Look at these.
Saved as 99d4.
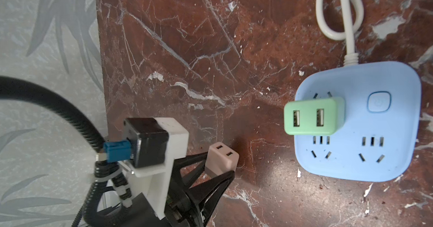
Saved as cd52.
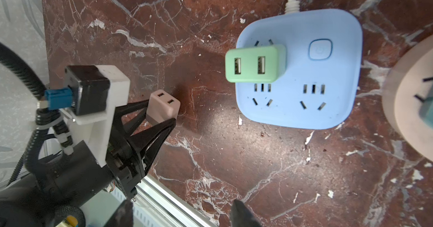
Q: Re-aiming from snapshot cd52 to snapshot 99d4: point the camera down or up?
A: Up.
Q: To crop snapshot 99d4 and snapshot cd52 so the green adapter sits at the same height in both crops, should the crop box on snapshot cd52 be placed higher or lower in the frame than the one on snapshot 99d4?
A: Higher.
